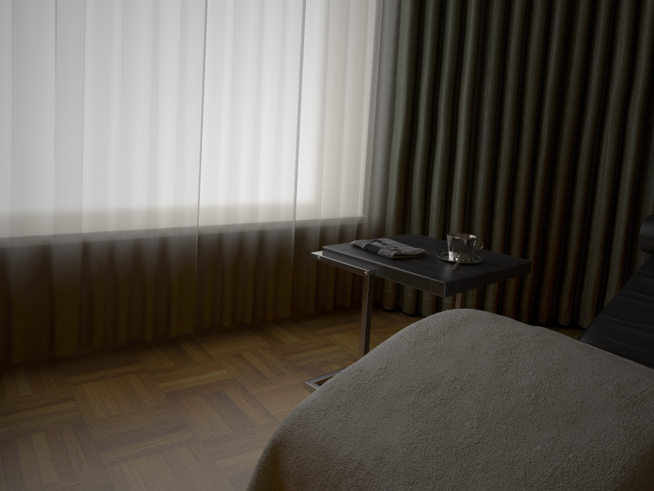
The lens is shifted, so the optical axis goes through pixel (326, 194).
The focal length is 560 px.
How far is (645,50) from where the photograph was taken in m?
2.51

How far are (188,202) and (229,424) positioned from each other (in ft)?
2.96

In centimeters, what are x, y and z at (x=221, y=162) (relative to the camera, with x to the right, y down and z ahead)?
(-44, -14, 237)

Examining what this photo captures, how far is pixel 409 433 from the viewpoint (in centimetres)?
101

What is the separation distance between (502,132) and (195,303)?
1.60 metres

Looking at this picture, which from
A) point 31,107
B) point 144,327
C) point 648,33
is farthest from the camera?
point 648,33

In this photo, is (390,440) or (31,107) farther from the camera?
(31,107)

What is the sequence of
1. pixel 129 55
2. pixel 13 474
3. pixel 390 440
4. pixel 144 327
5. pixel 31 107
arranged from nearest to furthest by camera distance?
pixel 390 440 < pixel 13 474 < pixel 31 107 < pixel 129 55 < pixel 144 327

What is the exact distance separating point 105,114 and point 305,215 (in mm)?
1001

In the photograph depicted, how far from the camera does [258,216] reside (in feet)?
8.18

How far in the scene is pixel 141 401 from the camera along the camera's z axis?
186 cm

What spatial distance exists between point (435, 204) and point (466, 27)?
0.84 metres

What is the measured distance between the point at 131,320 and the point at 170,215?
17.4 inches

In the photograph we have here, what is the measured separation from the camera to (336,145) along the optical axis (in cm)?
266

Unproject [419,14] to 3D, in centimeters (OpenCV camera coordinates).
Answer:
(44, -86, 269)

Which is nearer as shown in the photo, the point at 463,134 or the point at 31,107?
the point at 31,107

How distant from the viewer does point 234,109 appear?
7.65 feet

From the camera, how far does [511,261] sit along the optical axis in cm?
189

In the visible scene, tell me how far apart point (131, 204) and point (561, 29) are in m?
2.02

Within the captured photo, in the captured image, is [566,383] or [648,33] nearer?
[566,383]

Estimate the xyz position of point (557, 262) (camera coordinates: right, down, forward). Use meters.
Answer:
(1.12, 0.33, 2.74)

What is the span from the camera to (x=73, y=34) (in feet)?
6.42

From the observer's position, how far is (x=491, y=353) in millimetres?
1151
